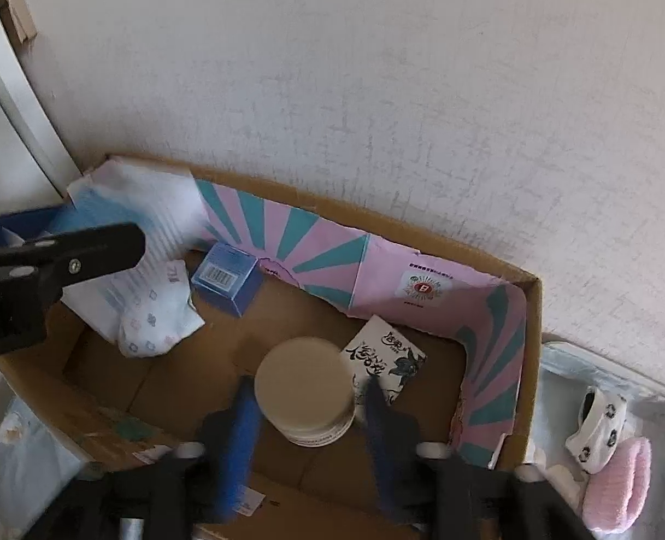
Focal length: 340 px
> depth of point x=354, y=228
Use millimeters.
182 millimeters
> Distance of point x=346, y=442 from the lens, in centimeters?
20 centimeters
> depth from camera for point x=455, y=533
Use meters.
0.04 meters
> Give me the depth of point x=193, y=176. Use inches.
8 inches
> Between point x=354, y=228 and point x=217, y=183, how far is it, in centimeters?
9 centimeters
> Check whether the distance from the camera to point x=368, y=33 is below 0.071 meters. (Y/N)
N
